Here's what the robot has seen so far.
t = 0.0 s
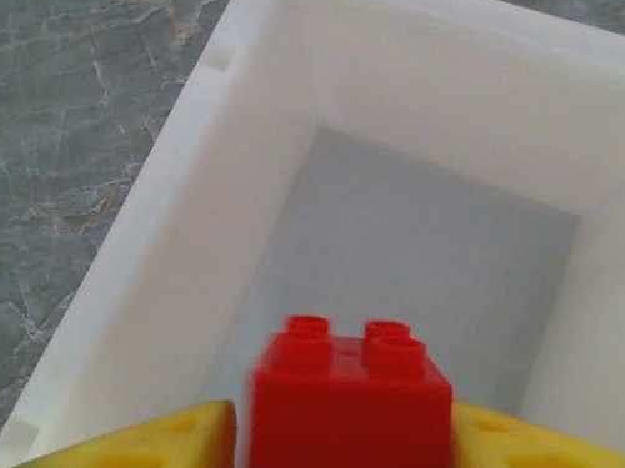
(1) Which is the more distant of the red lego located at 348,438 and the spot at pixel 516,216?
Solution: spot at pixel 516,216
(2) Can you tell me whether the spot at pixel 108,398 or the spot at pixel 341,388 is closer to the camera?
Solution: spot at pixel 341,388
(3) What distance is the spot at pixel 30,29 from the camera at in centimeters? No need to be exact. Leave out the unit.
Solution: 22
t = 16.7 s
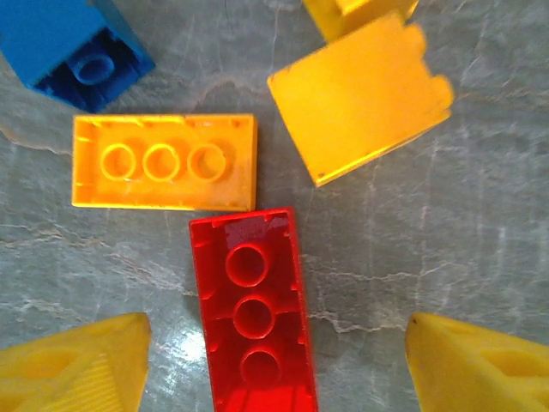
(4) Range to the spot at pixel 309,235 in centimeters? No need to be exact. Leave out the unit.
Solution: 12
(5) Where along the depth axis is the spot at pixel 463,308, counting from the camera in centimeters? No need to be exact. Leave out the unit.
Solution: 11
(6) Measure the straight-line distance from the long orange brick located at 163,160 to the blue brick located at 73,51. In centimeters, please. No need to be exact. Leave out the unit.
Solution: 4
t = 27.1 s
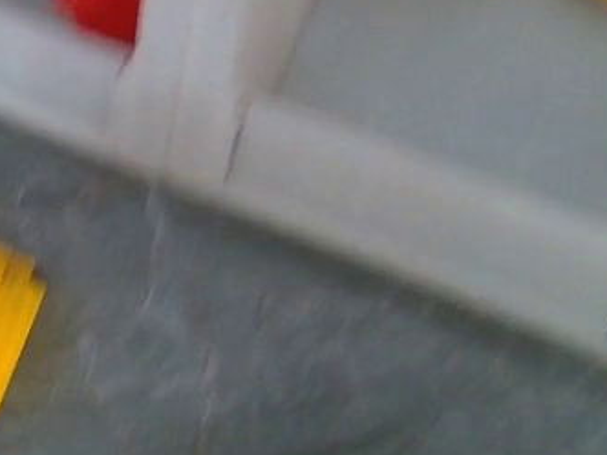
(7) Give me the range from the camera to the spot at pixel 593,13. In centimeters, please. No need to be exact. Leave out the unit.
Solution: 21
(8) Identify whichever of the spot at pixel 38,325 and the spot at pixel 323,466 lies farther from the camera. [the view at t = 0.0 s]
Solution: spot at pixel 38,325
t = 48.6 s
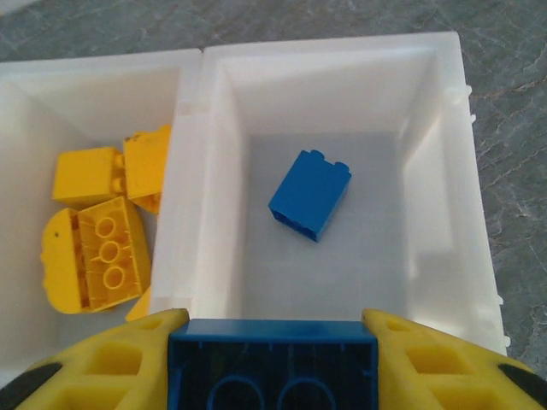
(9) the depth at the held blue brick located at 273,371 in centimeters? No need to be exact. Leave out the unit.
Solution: 7
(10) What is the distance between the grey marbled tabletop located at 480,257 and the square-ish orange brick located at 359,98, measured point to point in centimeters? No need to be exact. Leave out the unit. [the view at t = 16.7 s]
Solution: 7
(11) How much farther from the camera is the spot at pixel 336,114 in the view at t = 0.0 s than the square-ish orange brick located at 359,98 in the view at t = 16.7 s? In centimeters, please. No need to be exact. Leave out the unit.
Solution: 8
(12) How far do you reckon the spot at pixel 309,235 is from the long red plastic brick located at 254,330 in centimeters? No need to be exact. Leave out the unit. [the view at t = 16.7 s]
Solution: 4
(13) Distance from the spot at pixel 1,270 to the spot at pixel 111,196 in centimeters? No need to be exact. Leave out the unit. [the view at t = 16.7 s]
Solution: 6
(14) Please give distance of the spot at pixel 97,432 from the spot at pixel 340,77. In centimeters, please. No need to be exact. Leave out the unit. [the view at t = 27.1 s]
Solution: 12
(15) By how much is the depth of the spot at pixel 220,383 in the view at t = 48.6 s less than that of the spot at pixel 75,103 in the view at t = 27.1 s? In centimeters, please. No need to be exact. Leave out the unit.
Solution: 10
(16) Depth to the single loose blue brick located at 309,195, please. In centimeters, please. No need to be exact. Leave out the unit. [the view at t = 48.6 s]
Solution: 19
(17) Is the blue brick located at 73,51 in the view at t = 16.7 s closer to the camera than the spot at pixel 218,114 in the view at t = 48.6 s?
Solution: yep
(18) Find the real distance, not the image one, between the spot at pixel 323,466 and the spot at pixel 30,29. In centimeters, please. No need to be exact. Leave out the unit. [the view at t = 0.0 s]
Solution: 23
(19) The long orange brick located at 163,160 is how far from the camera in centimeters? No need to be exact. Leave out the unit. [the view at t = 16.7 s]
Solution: 12
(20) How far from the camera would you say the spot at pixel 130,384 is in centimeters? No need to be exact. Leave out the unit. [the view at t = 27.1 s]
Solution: 19
